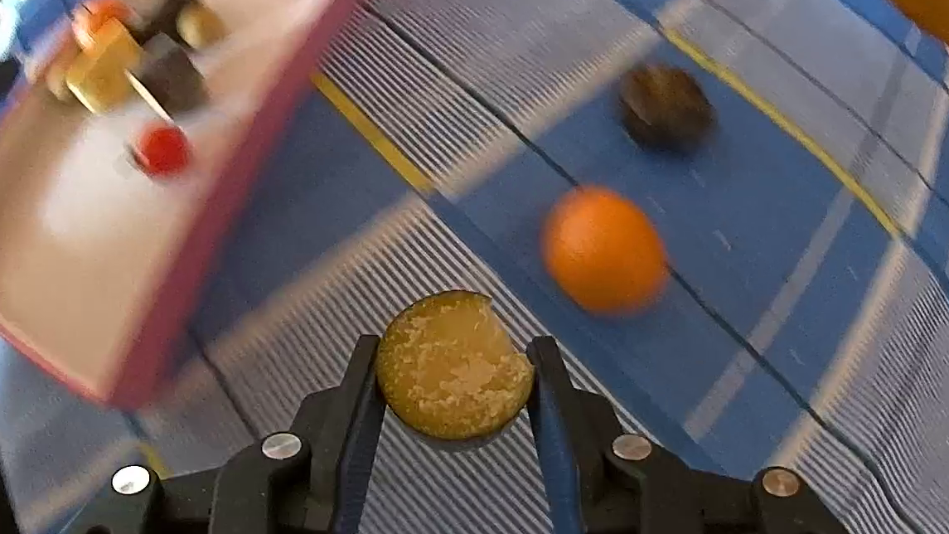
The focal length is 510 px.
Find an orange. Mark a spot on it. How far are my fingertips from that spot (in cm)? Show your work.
Where the fingertips would meet: pixel (459, 353), depth ≈ 12.9 cm
Orange: pixel (606, 257), depth ≈ 15.6 cm
Ahead = object depth - fingertip depth = 15.6 - 12.9 = 2.7 cm
Right of the fingertips ≈ 4.6 cm
Down from the fingertips ≈ -2.3 cm
Distance = √(ahead² + right² + down²) = √(2.7² + 4.6² + (-2.3)²) = 5.8 cm
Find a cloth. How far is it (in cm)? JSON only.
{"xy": [882, 182], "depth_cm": 19.6}
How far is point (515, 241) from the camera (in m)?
0.195
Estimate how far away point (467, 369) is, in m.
0.102
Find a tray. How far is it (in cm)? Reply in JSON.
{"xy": [85, 261], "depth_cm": 19.6}
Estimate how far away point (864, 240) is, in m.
0.184
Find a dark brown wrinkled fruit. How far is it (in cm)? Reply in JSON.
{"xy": [665, 111], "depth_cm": 19.8}
